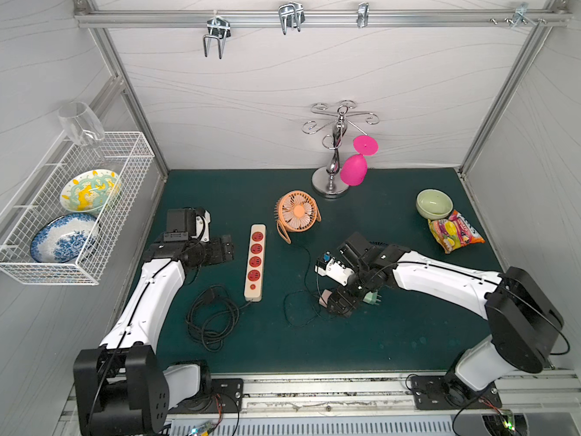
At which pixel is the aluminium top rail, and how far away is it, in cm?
(83, 18), 78.7 cm
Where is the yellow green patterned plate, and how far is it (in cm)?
(92, 190), 72.3 cm
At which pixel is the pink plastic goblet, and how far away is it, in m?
(353, 172), 1.017 m
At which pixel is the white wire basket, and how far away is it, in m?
(72, 221), 0.643 m
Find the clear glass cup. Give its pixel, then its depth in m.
(76, 116), 0.648 m
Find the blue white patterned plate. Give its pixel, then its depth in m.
(61, 238), 0.639 m
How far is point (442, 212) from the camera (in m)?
1.063
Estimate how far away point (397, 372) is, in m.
0.797
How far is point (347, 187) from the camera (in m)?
1.171
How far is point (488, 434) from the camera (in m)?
0.703
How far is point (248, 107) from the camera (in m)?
1.065
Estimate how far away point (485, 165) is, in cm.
119.8
